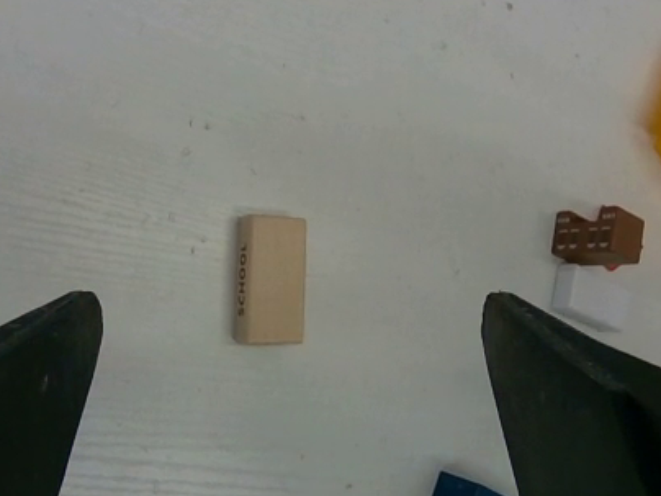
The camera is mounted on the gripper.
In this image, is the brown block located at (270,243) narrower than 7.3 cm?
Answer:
yes
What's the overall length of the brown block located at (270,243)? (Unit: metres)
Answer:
Best guess, 0.058 m.
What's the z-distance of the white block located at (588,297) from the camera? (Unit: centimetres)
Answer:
Approximately 41.5 cm.
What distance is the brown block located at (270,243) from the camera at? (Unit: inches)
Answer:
About 11.7 in.
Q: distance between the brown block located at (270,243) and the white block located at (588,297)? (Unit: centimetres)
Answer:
About 23.4 cm, straight-line.
